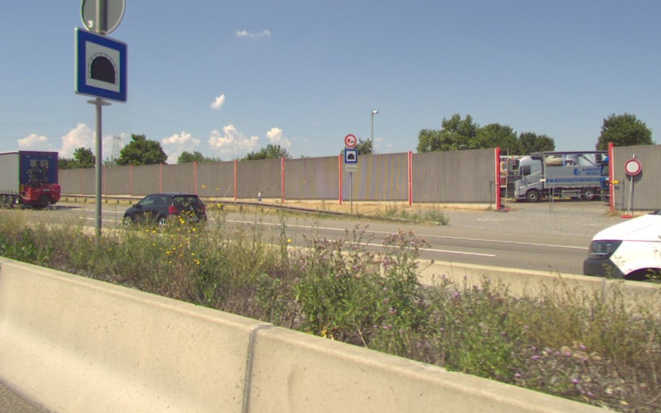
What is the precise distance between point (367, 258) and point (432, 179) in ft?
71.9

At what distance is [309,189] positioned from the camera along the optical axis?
1609 inches

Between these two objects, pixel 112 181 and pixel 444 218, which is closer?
pixel 444 218

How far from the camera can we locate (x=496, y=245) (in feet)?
52.9

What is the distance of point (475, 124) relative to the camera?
156ft

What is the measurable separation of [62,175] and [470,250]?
111 ft

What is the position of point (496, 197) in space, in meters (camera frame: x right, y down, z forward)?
(9.45, -0.51, 31.04)

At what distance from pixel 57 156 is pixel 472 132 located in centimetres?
3297

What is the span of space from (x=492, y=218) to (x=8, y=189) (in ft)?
108

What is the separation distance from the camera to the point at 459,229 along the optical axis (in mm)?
21988

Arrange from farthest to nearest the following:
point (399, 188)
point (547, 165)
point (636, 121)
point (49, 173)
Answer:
point (636, 121), point (547, 165), point (49, 173), point (399, 188)

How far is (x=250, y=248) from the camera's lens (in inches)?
580

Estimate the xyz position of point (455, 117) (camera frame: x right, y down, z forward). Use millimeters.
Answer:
(11176, -7697, 48370)

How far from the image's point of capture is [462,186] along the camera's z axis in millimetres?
32404

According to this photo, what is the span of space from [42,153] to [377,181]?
76.6 feet

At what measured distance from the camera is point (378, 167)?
3651 cm

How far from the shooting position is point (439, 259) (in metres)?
12.5

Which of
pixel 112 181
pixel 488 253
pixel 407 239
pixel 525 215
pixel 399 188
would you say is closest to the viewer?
pixel 488 253

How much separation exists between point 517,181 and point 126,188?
40.1 meters

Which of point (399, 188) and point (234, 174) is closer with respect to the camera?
point (399, 188)

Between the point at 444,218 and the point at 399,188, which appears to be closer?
the point at 444,218

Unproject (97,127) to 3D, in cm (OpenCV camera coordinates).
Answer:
(-309, -103, 734)

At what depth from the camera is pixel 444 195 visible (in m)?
33.1
